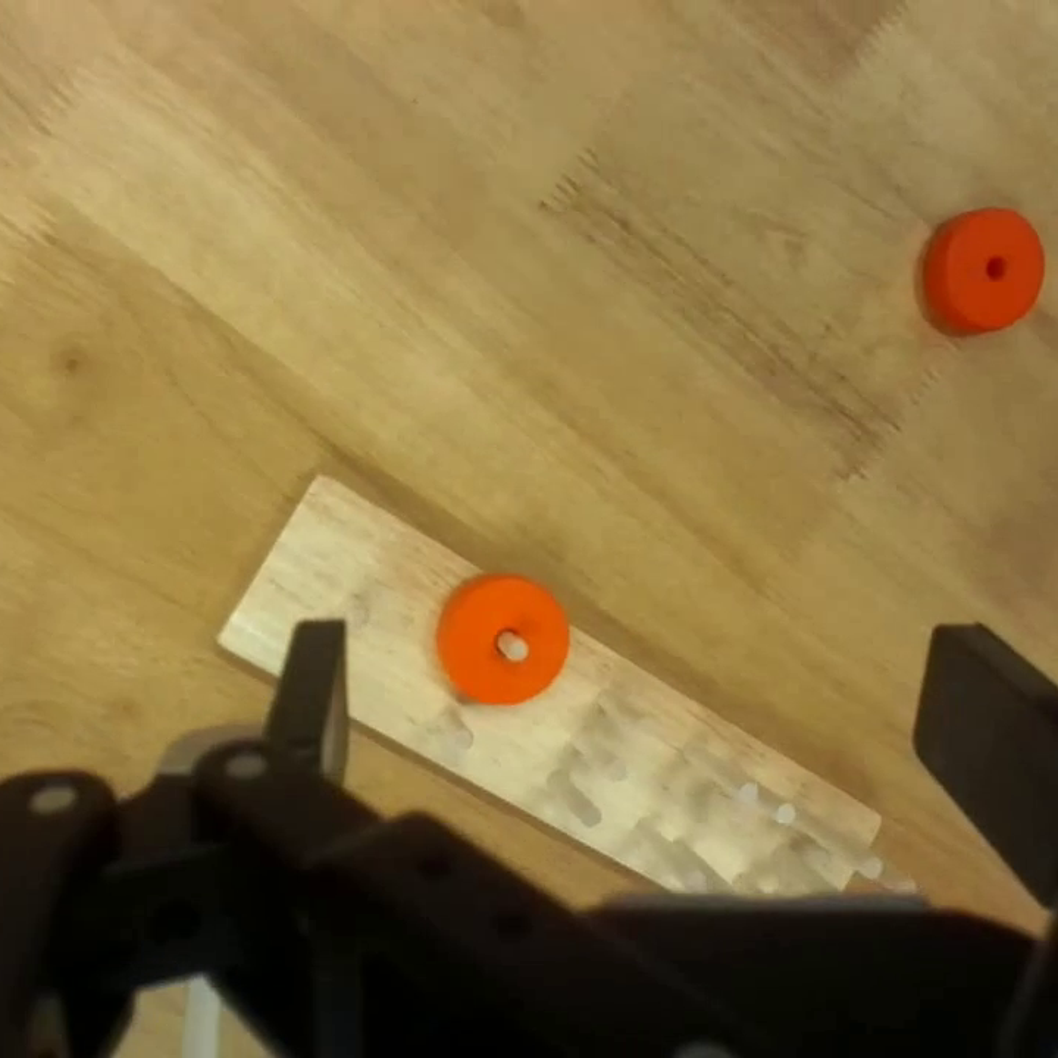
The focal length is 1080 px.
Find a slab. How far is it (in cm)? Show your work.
Position in the image: (318, 566)
Opposite edges: (531, 818), (626, 659)
Apparent size = √((626 − 531)² + (818 − 659)²) = 185 px
Actual size ≈ 5.4 cm
Distance from the camera = focal length × actual size / apparent size = 1080 × 5.4 / 185 = 31.5 cm
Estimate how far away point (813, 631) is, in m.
0.339
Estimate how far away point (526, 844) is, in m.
0.322
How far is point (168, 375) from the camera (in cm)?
28.0
